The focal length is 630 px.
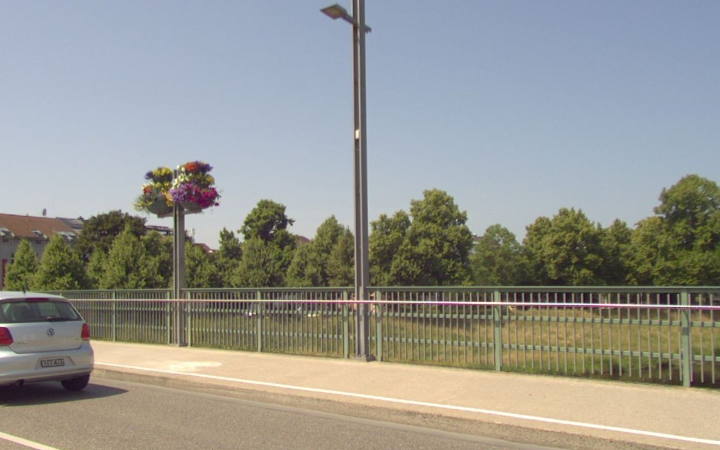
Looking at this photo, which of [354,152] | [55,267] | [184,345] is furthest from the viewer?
[55,267]

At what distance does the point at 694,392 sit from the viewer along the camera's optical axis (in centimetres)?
817

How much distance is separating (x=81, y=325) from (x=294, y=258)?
66.9m

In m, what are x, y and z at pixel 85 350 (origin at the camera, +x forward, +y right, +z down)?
(7.59, -3.51, 1.55)

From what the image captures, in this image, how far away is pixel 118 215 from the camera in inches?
2826

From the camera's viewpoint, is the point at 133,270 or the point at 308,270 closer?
the point at 133,270

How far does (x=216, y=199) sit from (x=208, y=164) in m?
0.80

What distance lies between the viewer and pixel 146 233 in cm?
6880

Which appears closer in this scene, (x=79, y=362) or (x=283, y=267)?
(x=79, y=362)

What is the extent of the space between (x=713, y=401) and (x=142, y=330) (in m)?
11.4

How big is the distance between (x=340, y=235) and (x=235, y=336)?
216 feet

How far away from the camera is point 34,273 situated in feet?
186

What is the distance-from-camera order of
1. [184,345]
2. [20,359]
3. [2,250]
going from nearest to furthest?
1. [20,359]
2. [184,345]
3. [2,250]

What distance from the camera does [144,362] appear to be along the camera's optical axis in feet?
36.7

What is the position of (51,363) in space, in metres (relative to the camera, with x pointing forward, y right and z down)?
(7.09, -3.72, 1.61)

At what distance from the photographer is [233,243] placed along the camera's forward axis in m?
75.6

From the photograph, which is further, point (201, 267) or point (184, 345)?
point (201, 267)

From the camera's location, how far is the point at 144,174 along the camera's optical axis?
47.3 feet

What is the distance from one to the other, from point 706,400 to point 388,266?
2803 inches

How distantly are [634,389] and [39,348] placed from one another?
751 centimetres

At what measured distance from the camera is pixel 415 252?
78404 millimetres

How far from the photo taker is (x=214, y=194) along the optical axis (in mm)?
13645

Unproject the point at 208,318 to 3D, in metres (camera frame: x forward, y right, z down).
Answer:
(13.28, -3.29, 1.97)
